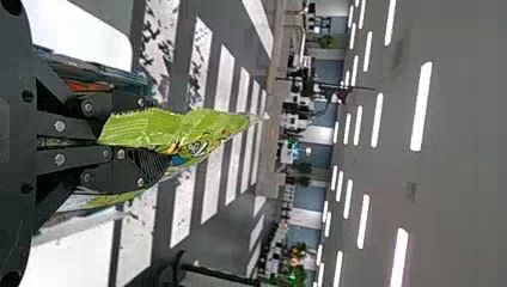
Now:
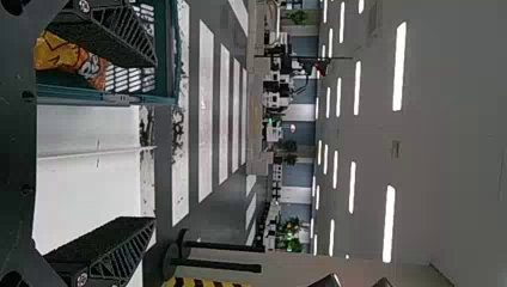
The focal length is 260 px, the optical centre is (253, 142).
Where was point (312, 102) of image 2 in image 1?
[331, 125]
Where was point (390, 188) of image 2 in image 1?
[401, 231]
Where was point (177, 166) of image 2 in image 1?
[182, 189]
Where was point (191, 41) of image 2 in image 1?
[211, 65]
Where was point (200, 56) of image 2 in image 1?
[218, 80]
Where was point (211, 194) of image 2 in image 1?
[215, 215]
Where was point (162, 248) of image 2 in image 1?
[156, 270]
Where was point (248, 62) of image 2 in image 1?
[268, 84]
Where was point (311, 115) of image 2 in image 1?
[329, 138]
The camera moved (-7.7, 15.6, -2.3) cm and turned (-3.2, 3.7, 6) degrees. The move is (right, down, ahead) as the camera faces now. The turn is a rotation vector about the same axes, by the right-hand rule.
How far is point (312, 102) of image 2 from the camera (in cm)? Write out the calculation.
Match in image 1: (331, 125)
Lens distortion: small
Without the rotation = (331, 125) rotated by (3.2, -3.7, -6) degrees = (311, 104)
Shift in y = 104 - 102 = 2 px, too small to triangulate
Estimated depth ~ 1418.0 cm
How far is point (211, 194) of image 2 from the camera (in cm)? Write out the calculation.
Match in image 1: (215, 215)
Lens distortion: small
Without the rotation = (215, 215) rotated by (3.2, -3.7, -6) degrees = (205, 205)
Shift in y = 205 - 194 = 11 px
Pixels from centre = 205 - 142 = 63 px
Depth = (focal length * move down - pixels from centre * move ahead) / shift = (260 * 15.6 - 63 * (-2.3)) / 11 = (4056 - (-144.9)) / 11 = 4200.9 / 11 = 381.9 cm
